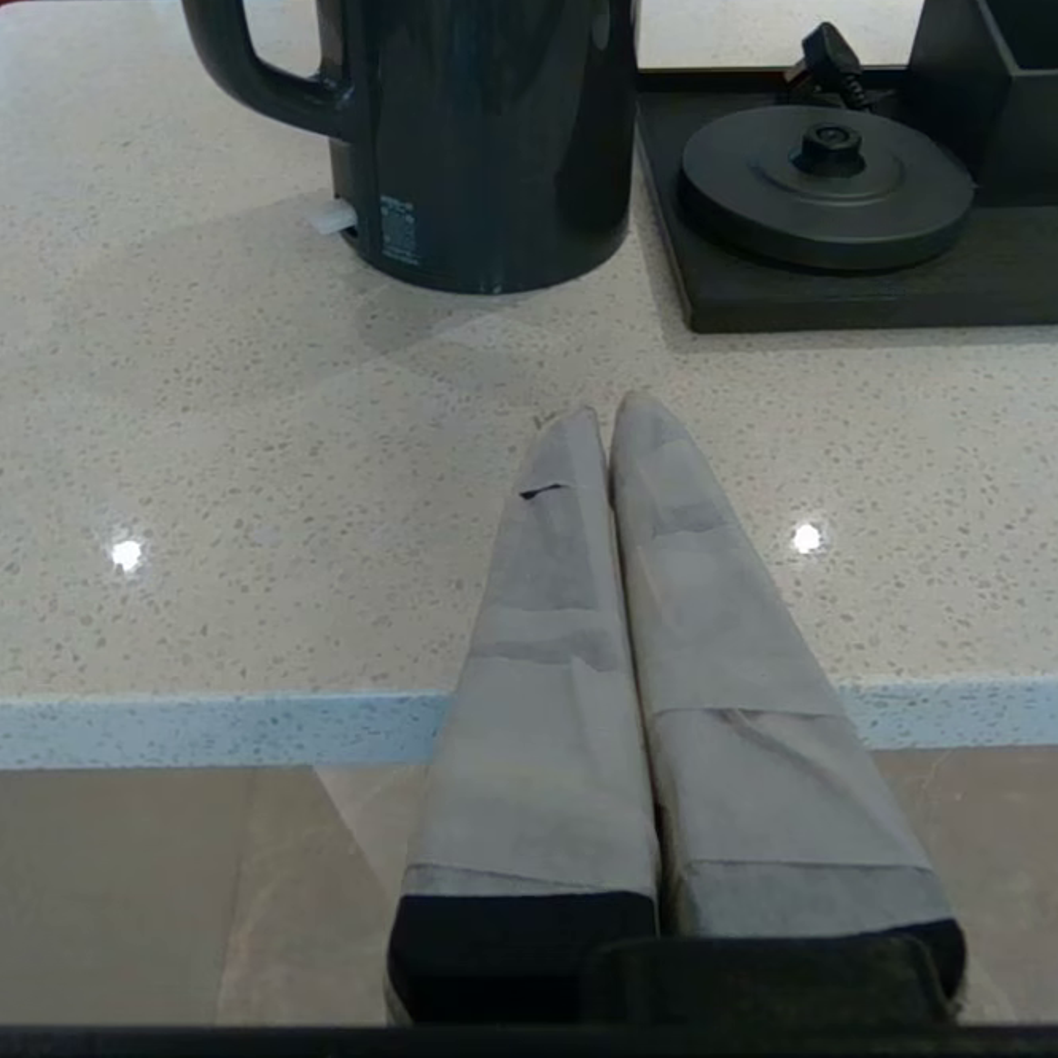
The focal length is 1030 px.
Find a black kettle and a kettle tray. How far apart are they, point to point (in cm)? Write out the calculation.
Black kettle: at (478, 89), depth: about 40.5 cm
Kettle tray: at (1019, 271), depth: about 47.3 cm
Difference in the image plane: about 25.4 cm
Depth difference = 47.3 - 40.5 = 6.8 cm
Straight-line distance = sqrt(difference in the image plane^2 + depth difference^2) = sqrt(25.4^2 + 6.8^2) = 26.3 cm
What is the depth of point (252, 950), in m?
1.077
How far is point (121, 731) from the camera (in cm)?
31.9
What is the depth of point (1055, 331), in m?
0.446
